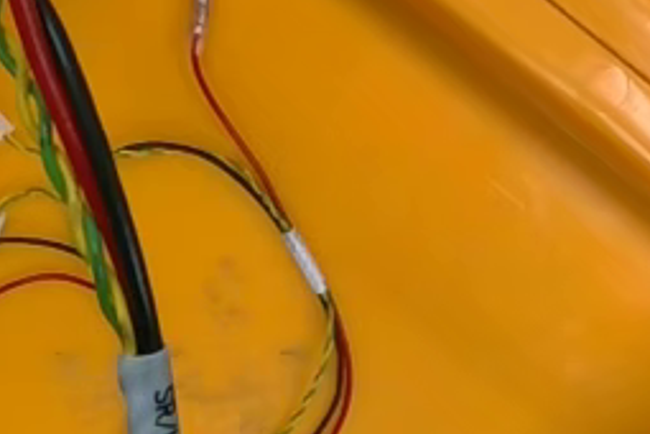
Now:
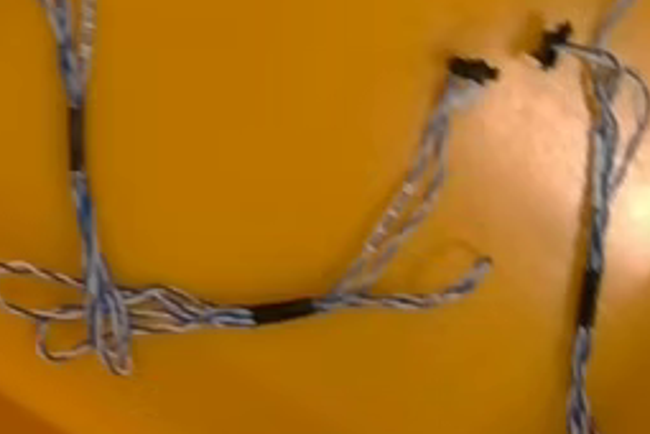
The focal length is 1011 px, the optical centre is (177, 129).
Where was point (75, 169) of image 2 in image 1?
out of view
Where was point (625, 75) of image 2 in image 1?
out of view
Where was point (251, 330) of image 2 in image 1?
out of view
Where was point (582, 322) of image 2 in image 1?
out of view
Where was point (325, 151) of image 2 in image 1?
out of view
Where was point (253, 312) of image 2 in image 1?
out of view
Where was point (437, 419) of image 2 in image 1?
out of view
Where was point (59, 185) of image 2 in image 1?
out of view
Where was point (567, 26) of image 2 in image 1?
out of view
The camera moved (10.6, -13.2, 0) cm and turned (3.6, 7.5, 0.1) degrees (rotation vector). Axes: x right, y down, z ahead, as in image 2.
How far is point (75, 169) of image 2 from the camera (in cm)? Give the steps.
In image 1: out of view, so can't triangulate
Depth ≈ 28.4 cm
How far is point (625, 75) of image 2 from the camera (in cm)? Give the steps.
In image 1: out of view, so can't triangulate
Depth ≈ 30.1 cm
